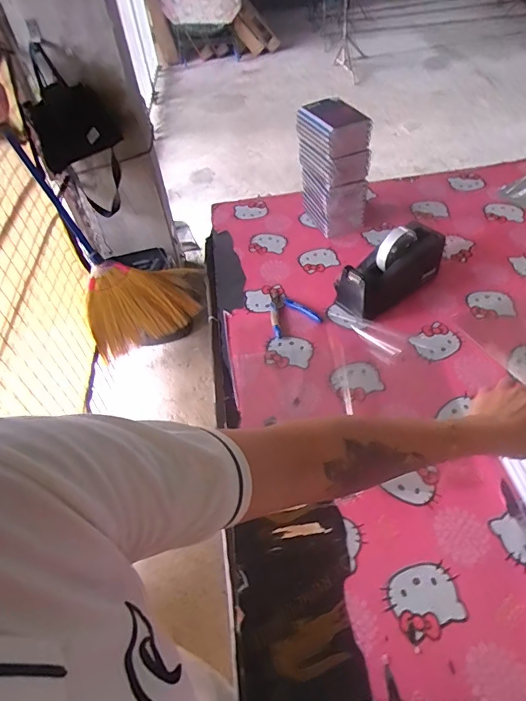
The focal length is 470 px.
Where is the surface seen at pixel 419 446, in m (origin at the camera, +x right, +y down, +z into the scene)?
(0.152, 0.093, 0.452)

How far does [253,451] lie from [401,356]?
46.6 centimetres

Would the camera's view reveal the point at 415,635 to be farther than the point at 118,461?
Yes

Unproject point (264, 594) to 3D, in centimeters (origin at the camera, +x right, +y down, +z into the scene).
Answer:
(0.2, 28.9, 55.1)

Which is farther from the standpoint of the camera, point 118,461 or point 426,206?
point 426,206

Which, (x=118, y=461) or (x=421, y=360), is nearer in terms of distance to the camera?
(x=118, y=461)

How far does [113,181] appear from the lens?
1874 millimetres

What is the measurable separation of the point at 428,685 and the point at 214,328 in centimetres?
61.7

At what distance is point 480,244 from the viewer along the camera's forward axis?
967 millimetres

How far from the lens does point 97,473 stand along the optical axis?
0.25 metres

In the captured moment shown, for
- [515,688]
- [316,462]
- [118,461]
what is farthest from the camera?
[515,688]

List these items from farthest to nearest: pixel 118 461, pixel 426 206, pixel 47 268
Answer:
pixel 47 268 → pixel 426 206 → pixel 118 461

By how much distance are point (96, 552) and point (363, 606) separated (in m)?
0.41

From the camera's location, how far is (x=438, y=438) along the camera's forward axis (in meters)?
0.46

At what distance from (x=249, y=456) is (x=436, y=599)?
33.3 cm

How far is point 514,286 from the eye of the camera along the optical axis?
2.842ft

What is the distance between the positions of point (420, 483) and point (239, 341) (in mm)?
383

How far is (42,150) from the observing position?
5.267ft

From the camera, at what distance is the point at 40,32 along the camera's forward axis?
4.578ft

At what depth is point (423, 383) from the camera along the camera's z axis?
73.0 cm

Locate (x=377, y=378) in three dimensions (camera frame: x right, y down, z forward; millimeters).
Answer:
(183, 45, 746)

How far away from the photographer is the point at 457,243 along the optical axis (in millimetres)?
970

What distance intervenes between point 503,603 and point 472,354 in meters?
0.38
